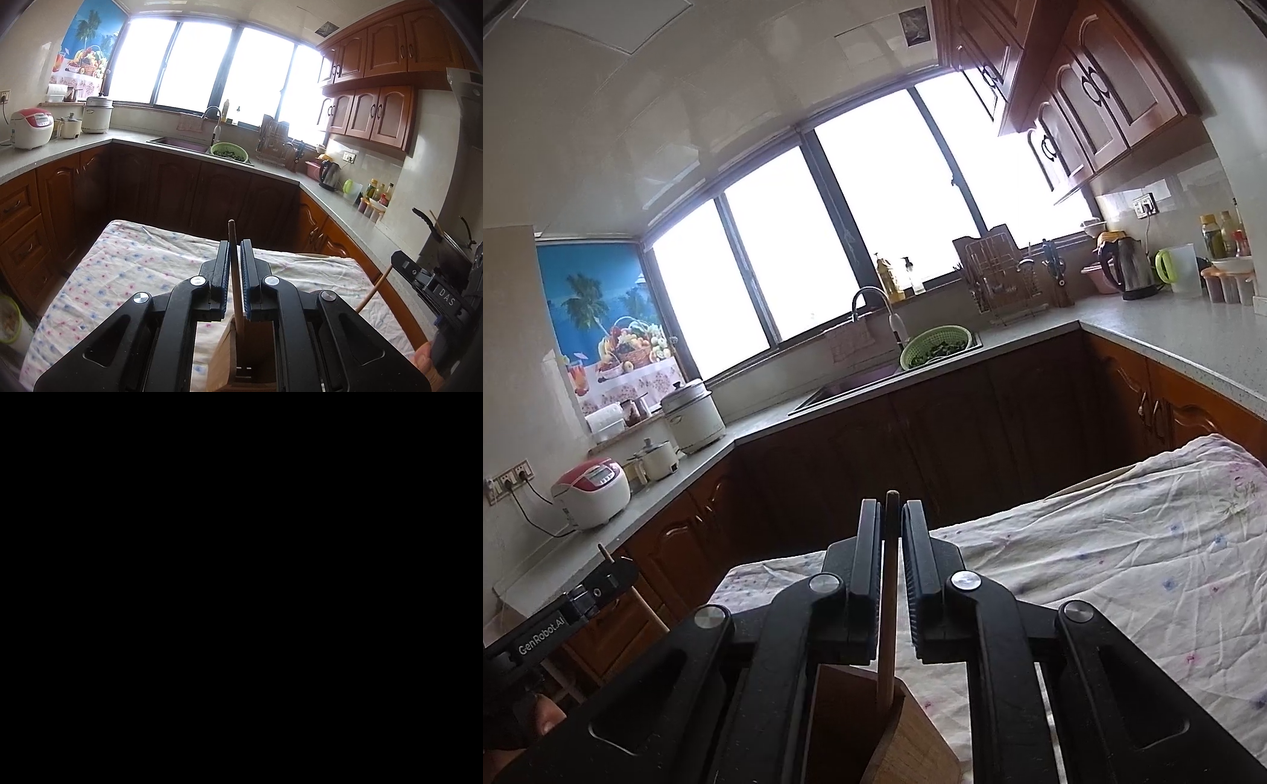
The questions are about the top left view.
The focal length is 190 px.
Please estimate how far the surface at (222, 71) lies from the cloth-covered worktop at (136, 270).
A. 196.8 centimeters
B. 289.0 centimeters
C. 134.0 centimeters
A. 196.8 centimeters

Looking at this photo, what's the depth of the cloth-covered worktop at (136, 270)?
A. 57.2 centimeters
B. 31.0 centimeters
B. 31.0 centimeters

Give me the direct distance from the surface at (291, 257) to the surface at (354, 197).
A. 40.6 centimeters
B. 155.1 centimeters
C. 99.3 centimeters
D. 63.5 centimeters
C. 99.3 centimeters

Range to the surface at (253, 223)?
A. 140.2 centimeters
B. 71.3 centimeters
C. 100.0 centimeters
A. 140.2 centimeters

what depth is the surface at (291, 257) at
A. 49.1 centimeters
B. 96.3 centimeters
A. 49.1 centimeters

